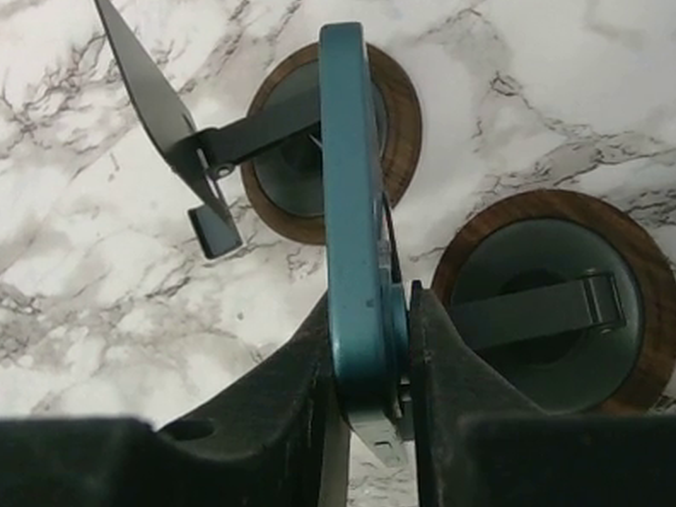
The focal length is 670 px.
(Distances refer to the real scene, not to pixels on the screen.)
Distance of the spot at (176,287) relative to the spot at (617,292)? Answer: The actual distance between the spot at (617,292) and the spot at (176,287) is close to 21.7 cm.
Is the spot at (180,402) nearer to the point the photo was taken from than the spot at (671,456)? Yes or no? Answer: no
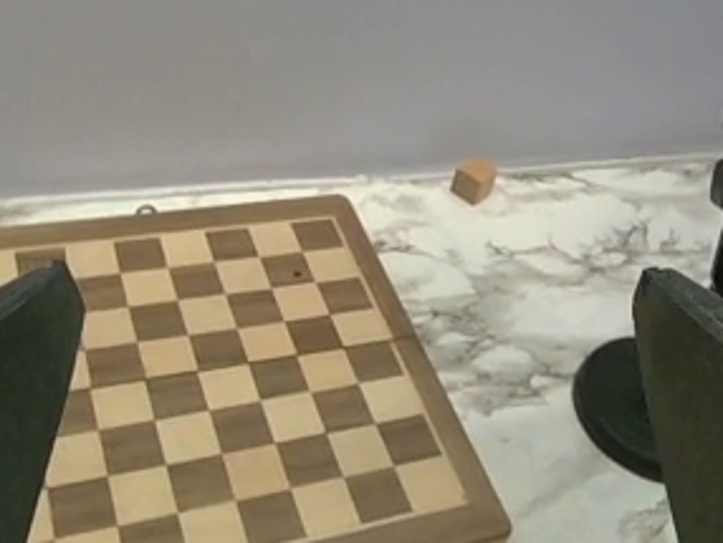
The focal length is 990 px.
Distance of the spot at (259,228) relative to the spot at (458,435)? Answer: The actual distance between the spot at (458,435) and the spot at (259,228) is close to 20.6 cm.
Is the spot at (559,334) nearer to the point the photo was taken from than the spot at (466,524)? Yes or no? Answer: no
